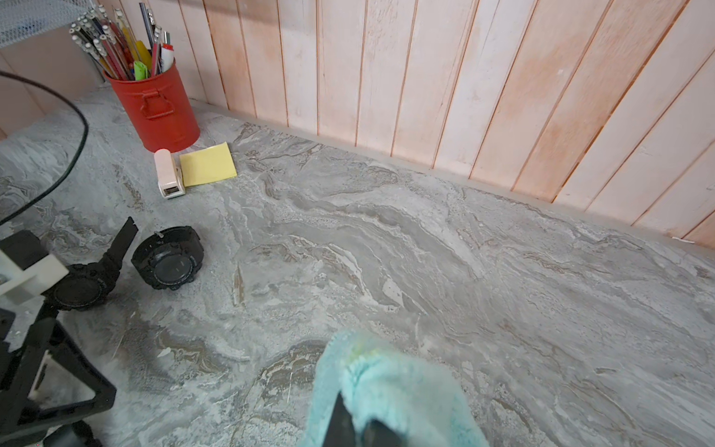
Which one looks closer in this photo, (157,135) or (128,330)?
(128,330)

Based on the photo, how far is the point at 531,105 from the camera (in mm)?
434

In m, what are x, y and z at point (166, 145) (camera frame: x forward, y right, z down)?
(0.520, -0.315, -0.119)

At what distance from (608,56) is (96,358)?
0.65 m

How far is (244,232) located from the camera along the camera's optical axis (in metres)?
0.43

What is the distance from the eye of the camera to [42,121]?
1.880 feet

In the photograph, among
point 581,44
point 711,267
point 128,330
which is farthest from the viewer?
point 711,267

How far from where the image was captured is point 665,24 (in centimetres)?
33.6

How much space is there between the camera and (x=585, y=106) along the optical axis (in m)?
0.41

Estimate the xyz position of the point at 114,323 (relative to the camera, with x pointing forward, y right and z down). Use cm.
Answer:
(34.4, -26.8, 10.3)

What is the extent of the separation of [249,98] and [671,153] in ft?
2.19

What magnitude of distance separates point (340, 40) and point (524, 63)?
0.864ft

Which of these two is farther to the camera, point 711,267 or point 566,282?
point 711,267

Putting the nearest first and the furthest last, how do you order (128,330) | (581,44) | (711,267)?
(128,330)
(581,44)
(711,267)

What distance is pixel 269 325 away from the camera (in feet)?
1.15

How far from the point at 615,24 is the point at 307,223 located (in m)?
0.43

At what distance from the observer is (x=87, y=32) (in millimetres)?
400

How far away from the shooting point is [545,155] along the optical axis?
46.7 cm

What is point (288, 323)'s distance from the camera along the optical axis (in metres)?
0.35

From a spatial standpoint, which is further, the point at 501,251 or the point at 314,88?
the point at 314,88

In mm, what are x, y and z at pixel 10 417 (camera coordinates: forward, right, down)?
(178, -198, 104)

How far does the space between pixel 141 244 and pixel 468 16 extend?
0.49 meters

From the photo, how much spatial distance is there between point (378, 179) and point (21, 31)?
1.949ft
